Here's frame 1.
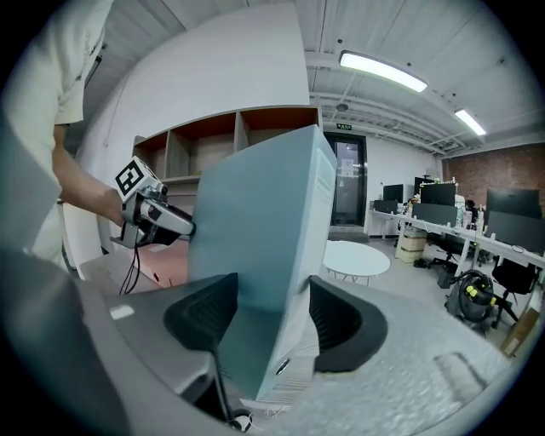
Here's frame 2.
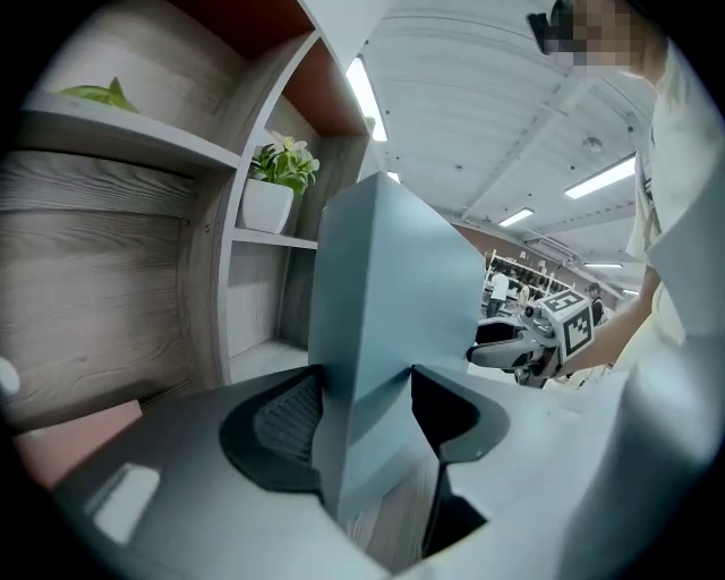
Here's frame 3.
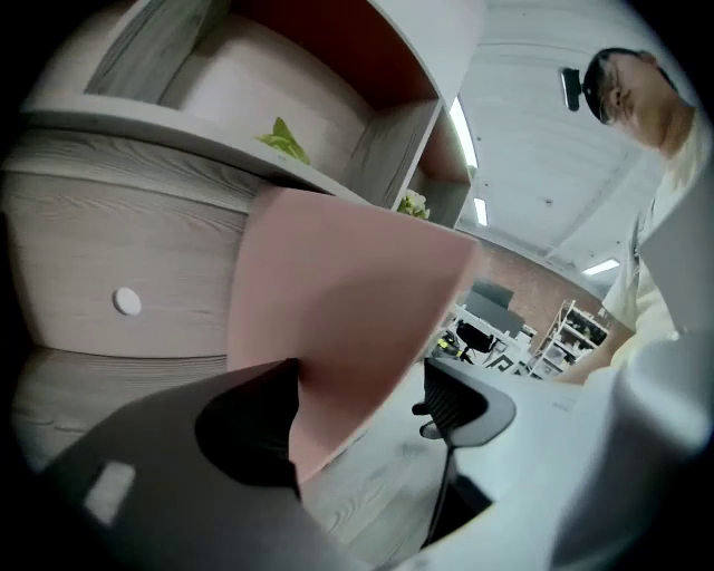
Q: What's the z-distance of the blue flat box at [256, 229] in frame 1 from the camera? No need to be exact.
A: Looks like 0.10 meters.
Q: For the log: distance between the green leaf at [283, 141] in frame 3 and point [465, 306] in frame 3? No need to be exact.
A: 2.32 meters or so.
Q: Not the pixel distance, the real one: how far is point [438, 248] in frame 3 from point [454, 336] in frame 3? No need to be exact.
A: Close to 2.27 meters.
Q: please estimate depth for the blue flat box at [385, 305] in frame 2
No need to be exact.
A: That's 0.08 meters.
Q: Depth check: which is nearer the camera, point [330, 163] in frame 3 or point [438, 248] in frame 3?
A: Point [438, 248] in frame 3 is the nearer one.
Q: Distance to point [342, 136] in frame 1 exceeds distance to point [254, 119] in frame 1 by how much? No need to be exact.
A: Estimated 2.34 meters.
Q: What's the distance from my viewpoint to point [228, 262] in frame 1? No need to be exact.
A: Point [228, 262] in frame 1 sits about 0.11 meters away.
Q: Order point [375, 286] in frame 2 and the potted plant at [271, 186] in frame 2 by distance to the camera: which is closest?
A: Looks like point [375, 286] in frame 2.
